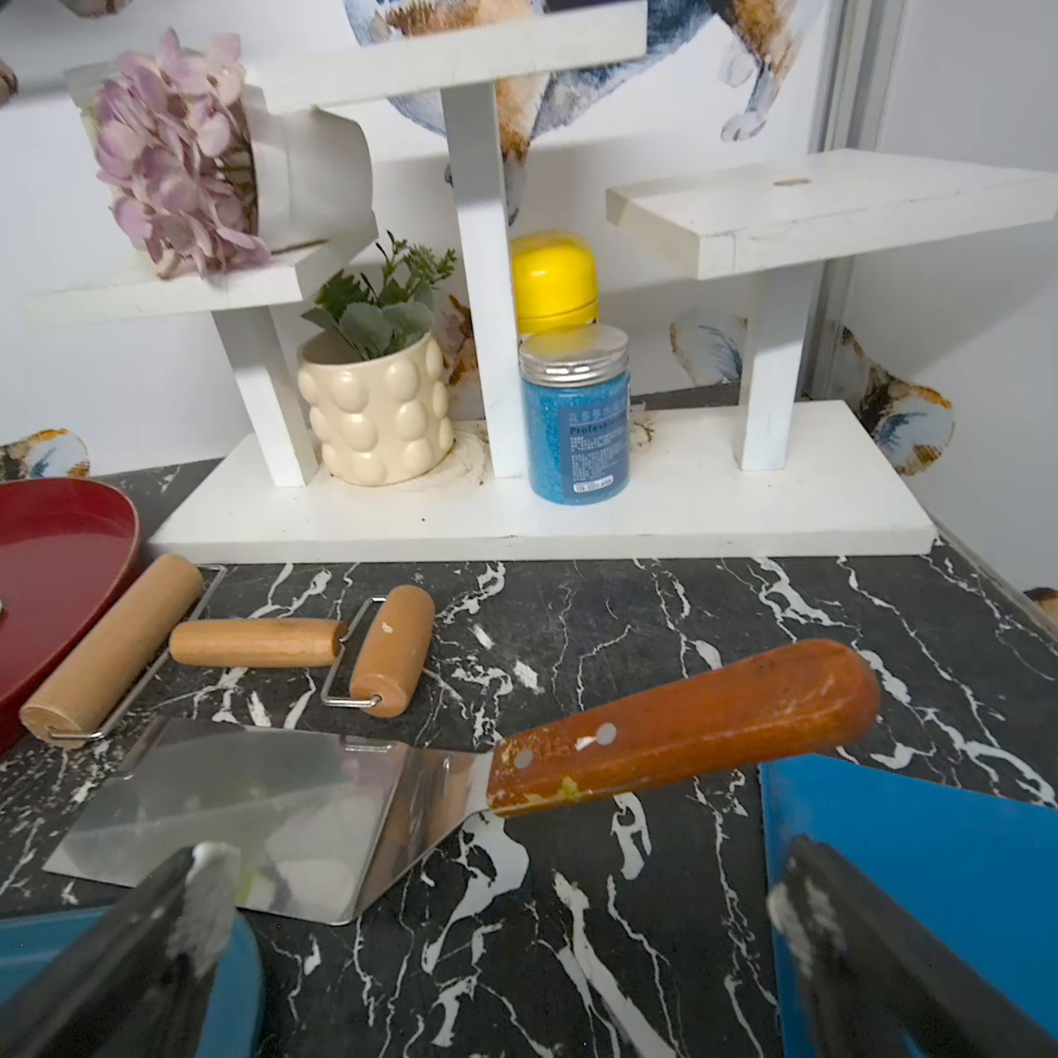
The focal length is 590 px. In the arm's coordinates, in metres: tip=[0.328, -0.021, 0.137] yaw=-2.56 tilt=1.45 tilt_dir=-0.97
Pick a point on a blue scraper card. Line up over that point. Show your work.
Blue scraper card: pixel (1012, 915)
Where the gripper would land: below the image
Offset right in the image ≈ 0.137 m
Offset up in the image ≈ 0.038 m
Image right, in the arm's axes = (cos(yaw), sin(yaw)) = (cos(-2.56), sin(-2.56)) = (-0.836, -0.549)
Image up, in the arm's axes = (-sin(yaw), cos(yaw)) = (0.549, -0.836)
Move = offset right × image right + offset up × image up = 0.137 × (-0.836, -0.549) + 0.038 × (0.549, -0.836) = (-0.094, -0.107) m
Target = tip + move = (0.328, -0.021) + (-0.094, -0.107) = (0.234, -0.128) m
Distance to move = √((-0.094)² + (-0.107)²) = 0.142 m
Lined up already (within 0.02 m)? 0.142 ≥ 0.02, so no
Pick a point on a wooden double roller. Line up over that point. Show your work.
Wooden double roller: pixel (256, 642)
Where the gripper would land: below the image
Offset right in the image ≈ -0.137 m
Offset up in the image ≈ 0.163 m
Image right, in the arm's axes = (cos(yaw), sin(yaw)) = (cos(-2.56), sin(-2.56)) = (-0.836, -0.549)
Image up, in the arm's axes = (-sin(yaw), cos(yaw)) = (0.549, -0.836)
Move = offset right × image right + offset up × image up = -0.137 × (-0.836, -0.549) + 0.163 × (0.549, -0.836) = (0.204, -0.061) m
Target = tip + move = (0.328, -0.021) + (0.204, -0.061) = (0.532, -0.082) m
Distance to move = √(0.204² + (-0.061)²) = 0.213 m
Lined up already (within 0.02 m)? 0.213 ≥ 0.02, so no
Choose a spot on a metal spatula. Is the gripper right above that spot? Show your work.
Metal spatula: pixel (251, 816)
Where the gripper would land: below the image
Offset right in the image ≈ -0.122 m
Offset up in the image ≈ 0.091 m
Image right, in the arm's axes = (cos(yaw), sin(yaw)) = (cos(-2.56), sin(-2.56)) = (-0.836, -0.549)
Image up, in the arm's axes = (-sin(yaw), cos(yaw)) = (0.549, -0.836)
Move = offset right × image right + offset up × image up = -0.122 × (-0.836, -0.549) + 0.091 × (0.549, -0.836) = (0.152, -0.009) m
Target = tip + move = (0.328, -0.021) + (0.152, -0.009) = (0.480, -0.030) m
Distance to move = √(0.152² + (-0.009)²) = 0.152 m
Lined up (within 0.02 m)? 0.152 ≥ 0.02, so no
